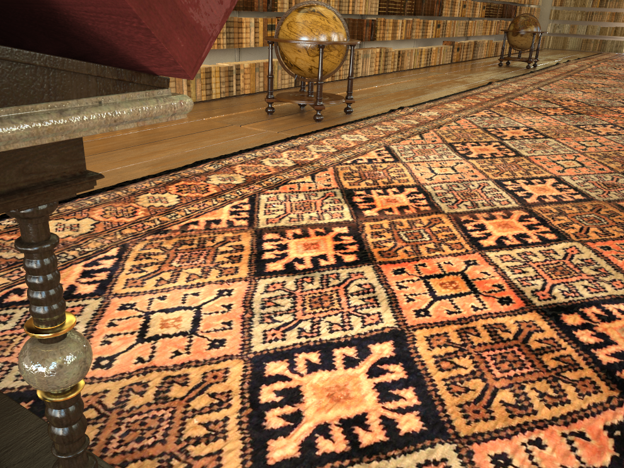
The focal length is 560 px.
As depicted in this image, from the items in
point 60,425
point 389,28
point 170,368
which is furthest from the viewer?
point 389,28

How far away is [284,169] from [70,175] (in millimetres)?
3894

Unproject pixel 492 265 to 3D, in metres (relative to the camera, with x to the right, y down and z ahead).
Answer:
(1.04, 0.18, 3.23)

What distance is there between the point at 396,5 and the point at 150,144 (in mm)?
9749

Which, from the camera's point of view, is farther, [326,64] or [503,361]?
[326,64]

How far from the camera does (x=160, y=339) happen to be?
2376 millimetres

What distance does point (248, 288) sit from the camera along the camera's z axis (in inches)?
112

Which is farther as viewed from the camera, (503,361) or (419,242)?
(419,242)

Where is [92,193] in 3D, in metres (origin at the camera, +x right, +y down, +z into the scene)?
(-1.63, -0.30, 4.15)

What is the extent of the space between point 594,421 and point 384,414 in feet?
2.49

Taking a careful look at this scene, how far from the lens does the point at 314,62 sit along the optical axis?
23.4ft

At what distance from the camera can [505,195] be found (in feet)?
14.8

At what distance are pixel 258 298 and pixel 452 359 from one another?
0.98m

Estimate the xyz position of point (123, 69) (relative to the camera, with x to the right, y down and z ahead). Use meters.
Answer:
(-0.34, -0.30, 1.02)

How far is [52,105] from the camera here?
3.02 feet

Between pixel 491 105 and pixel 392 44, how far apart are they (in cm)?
683

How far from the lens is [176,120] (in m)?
6.96

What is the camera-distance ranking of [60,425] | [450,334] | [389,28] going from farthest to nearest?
[389,28] > [450,334] > [60,425]

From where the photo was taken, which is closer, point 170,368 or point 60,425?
point 60,425

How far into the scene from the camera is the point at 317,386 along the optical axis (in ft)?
6.98

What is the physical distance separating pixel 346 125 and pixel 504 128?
6.74 ft

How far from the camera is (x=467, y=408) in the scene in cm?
203

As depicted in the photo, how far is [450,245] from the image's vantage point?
350cm
